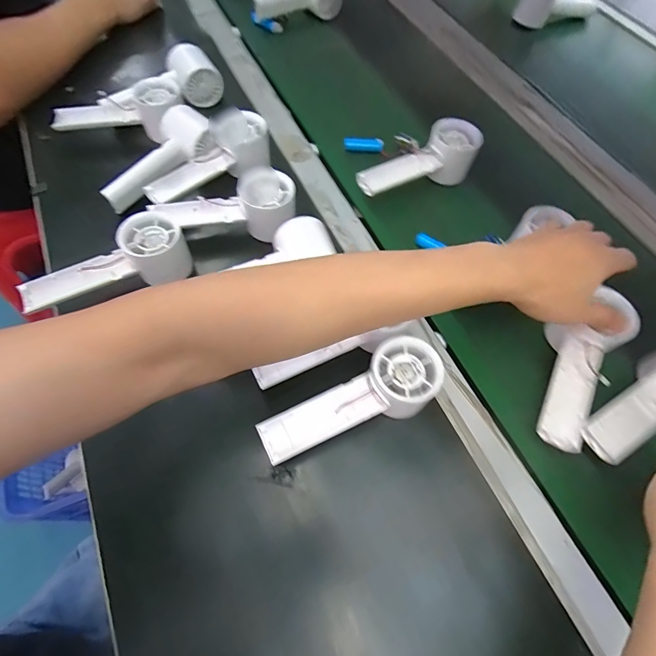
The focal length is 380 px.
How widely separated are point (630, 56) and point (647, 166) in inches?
11.96

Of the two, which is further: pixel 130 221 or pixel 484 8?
pixel 484 8

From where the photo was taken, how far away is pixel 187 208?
42.9 cm

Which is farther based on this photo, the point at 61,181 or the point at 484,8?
the point at 484,8

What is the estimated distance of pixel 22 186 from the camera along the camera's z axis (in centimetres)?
66.4

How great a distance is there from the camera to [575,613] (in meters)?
0.280

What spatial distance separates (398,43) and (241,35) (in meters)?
0.306

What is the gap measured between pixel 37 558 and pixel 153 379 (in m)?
0.766

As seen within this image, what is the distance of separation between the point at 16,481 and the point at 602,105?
4.998ft

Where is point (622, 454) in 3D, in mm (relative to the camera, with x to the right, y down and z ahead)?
(249, 107, 323)

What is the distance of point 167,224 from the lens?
38.9 cm

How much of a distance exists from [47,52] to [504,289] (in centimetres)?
71.6

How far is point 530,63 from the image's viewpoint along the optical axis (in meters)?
0.787

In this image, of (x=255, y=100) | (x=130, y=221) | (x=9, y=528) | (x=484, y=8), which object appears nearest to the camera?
(x=130, y=221)

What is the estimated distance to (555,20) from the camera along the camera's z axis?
73.6 centimetres

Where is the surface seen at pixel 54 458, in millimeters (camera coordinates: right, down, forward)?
(-623, 299, 871)

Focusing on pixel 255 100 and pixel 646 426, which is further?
pixel 255 100

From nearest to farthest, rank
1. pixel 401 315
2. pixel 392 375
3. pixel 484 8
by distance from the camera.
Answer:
pixel 401 315 → pixel 392 375 → pixel 484 8

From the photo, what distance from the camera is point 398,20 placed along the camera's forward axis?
2.395ft

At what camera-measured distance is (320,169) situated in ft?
1.609

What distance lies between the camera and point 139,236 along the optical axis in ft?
1.251

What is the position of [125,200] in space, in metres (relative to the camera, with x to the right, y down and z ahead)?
(-0.231, -0.146, 0.440)

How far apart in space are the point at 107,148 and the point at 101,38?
9.14 inches
